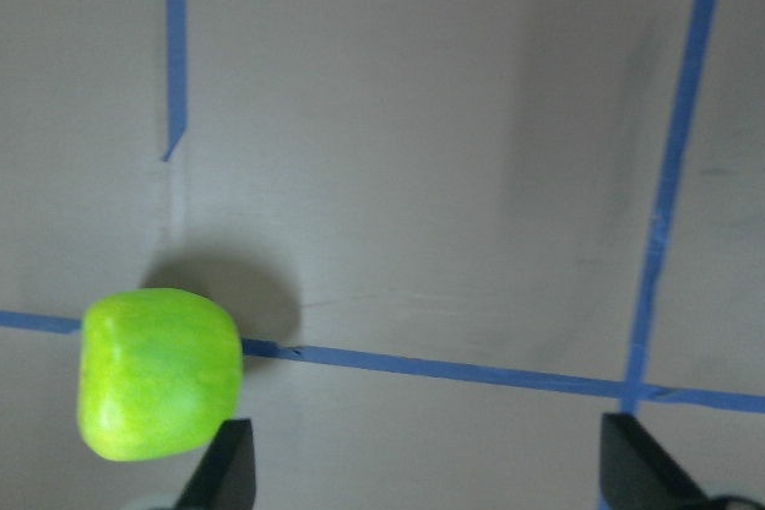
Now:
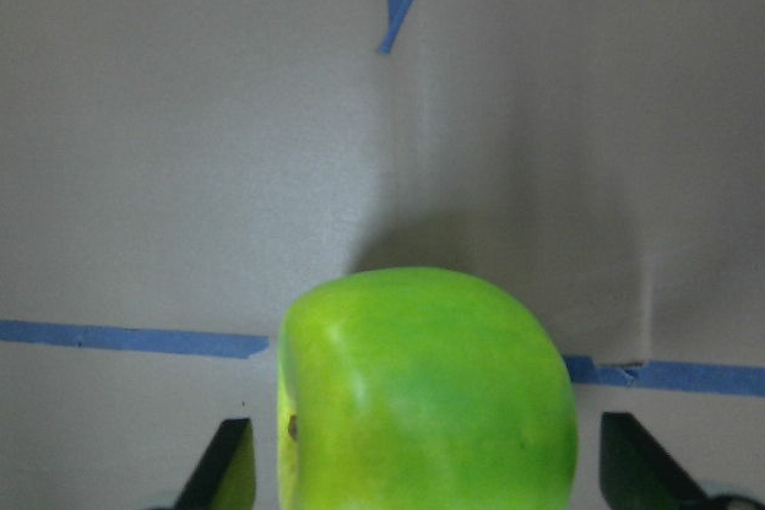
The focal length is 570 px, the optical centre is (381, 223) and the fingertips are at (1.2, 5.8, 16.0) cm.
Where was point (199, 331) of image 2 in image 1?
[38, 313]
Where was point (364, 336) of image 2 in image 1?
[122, 325]
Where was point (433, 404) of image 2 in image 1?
[152, 360]
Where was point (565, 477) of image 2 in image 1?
[224, 399]
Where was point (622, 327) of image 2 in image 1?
[293, 327]
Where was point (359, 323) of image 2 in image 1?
[121, 318]
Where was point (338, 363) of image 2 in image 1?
[108, 338]
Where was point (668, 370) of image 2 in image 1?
[319, 352]
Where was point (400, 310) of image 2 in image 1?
[144, 313]
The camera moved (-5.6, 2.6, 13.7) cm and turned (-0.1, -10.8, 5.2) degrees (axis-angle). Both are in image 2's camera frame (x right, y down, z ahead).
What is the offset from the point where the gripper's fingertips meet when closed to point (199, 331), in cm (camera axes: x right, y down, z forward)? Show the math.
Same point in image 1: (38, 313)
Lens distortion: small
With the camera's turn undone = (38, 313) rotated by (0.1, 10.8, -5.2) degrees = (179, 328)
Parallax in x = 179 - 199 = -20 px
Pixels from centre = 179 - 381 = -202 px
Depth = (focal length * move right - pixels from centre * move ahead) / parallax = (570 * (-5.6) - (-202) * 13.7) / (-20) = (-3192 - (-2767.4)) / (-20) = -424.6 / (-20) = 21.2 cm
Right of the camera = (x - centre x) * depth / focal length = (199 - 381) * 21.2 / 570 = -6.8 cm
Down from the camera = (y - centre y) * depth / focal length = (331 - 223) * 21.2 / 570 = 4.0 cm
From the fingertips = (right, down, depth) - fingertips = (-6.8, 4.0, 21.2) - (1.2, 5.8, 16.0) = (-8.0, -1.8, 5.2) cm
Between the fingers? no
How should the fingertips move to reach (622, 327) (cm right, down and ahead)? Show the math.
Same point in image 1: (293, 327)
Lens distortion: small
With the camera's turn undone = (293, 327) rotated by (0.1, 10.8, -5.2) degrees = (411, 328)
Parallax in x = 411 - 622 = -211 px
Pixels from centre = 411 - 381 = 30 px
Depth = (focal length * move right - pixels from centre * move ahead) / parallax = (570 * (-5.6) - 30 * 13.7) / (-211) = (-3192 - 411) / (-211) = -3603 / (-211) = 17.1 cm
Right of the camera = (x - centre x) * depth / focal length = (622 - 381) * 17.1 / 570 = 7.2 cm
Down from the camera = (y - centre y) * depth / focal length = (327 - 223) * 17.1 / 570 = 3.1 cm
From the fingertips = (right, down, depth) - fingertips = (7.2, 3.1, 17.1) - (1.2, 5.8, 16.0) = (6.0, -2.7, 1.1) cm
Between the fingers? no
